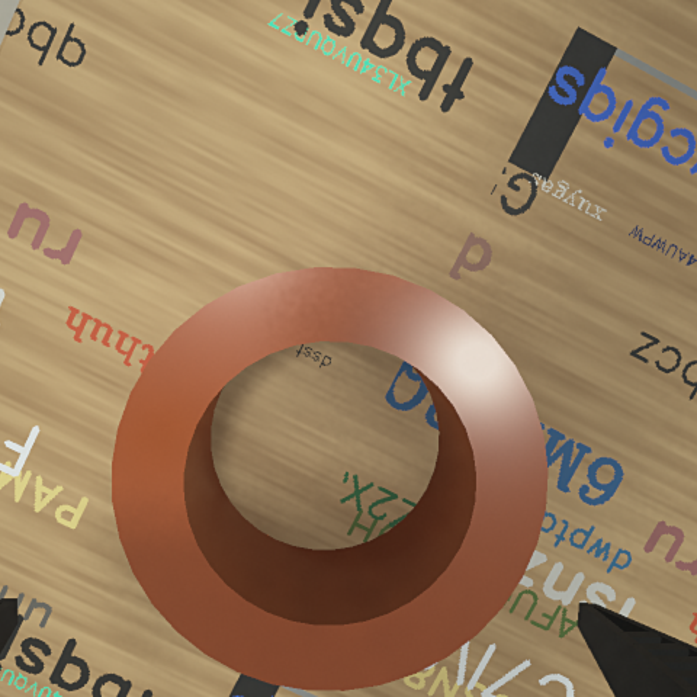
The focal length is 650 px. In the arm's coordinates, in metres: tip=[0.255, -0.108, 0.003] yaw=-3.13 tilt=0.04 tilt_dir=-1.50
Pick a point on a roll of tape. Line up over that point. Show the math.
Roll of tape: pixel (362, 587)
Going straight down, the gripper lands at: (302, 462)
Error right in the picture ≈ 0.018 m
Error up in the picture ≈ -0.028 m
Picture right, in the arm's axes = (cos(yaw), sin(yaw)) = (cos(-3.13), sin(-3.13)) = (-1.000, -0.012)
Picture up, in the arm's axes = (-sin(yaw), cos(yaw)) = (0.012, -1.000)
Move = error right × picture right + error up × picture up = 0.018 × (-1.000, -0.012) + (-0.028) × (0.012, -1.000) = (-0.018, 0.028) m
Goal = tip + move = (0.255, -0.108) + (-0.018, 0.028) = (0.237, -0.080) m
Distance to move = √((-0.018)² + 0.028²) = 0.033 m
Already lined up (within 0.02 m)? 0.033 ≥ 0.02, so no
